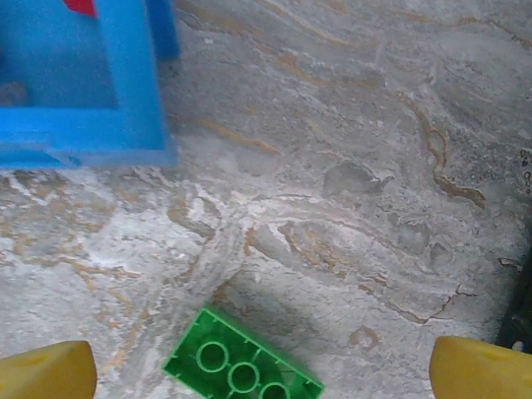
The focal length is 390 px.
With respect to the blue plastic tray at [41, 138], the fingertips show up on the right side of the frame.
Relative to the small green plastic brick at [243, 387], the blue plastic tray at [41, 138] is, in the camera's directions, 67 mm left, 101 mm up and 36 mm back.
